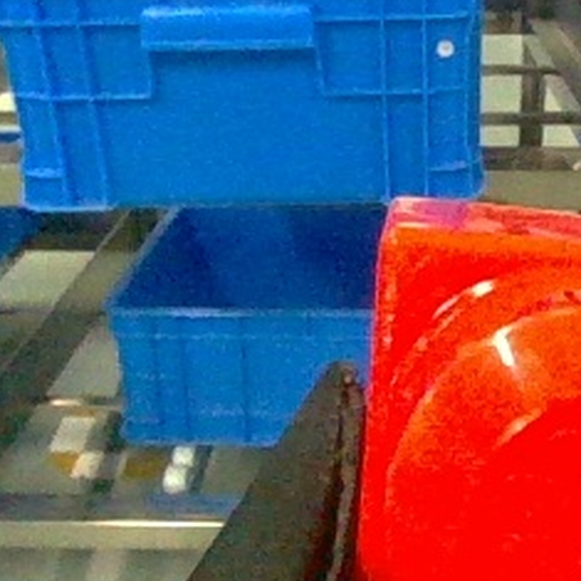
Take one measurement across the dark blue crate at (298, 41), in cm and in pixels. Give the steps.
Physical size: about 30.5 cm
Edges: (5, 50), (477, 37)
Size in pixels = sqrt((477 - 5)^2 + (50 - 37)^2) = 472 px
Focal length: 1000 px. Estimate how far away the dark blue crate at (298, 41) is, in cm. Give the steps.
Distance = focal length * physical size / size in pixels = 1000 * 30.5 / 472 = 64.6 cm
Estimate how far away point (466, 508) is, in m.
0.067
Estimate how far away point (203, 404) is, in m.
1.075
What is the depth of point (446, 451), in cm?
6.8
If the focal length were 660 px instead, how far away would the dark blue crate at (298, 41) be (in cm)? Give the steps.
Distance = focal length * physical size / size in pixels = 660 * 30.5 / 472 = 42.6 cm
